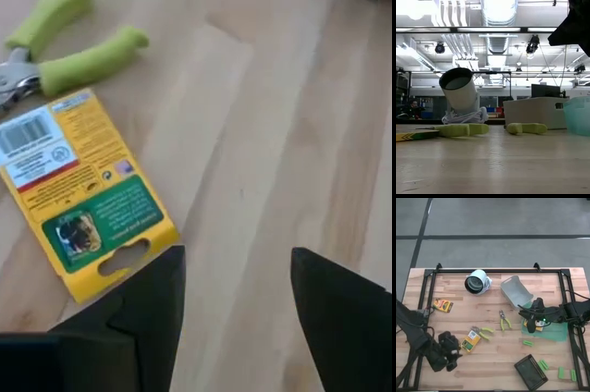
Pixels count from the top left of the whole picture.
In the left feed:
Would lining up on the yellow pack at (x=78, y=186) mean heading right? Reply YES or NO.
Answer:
NO
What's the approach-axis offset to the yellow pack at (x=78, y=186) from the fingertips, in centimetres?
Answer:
9.6 cm
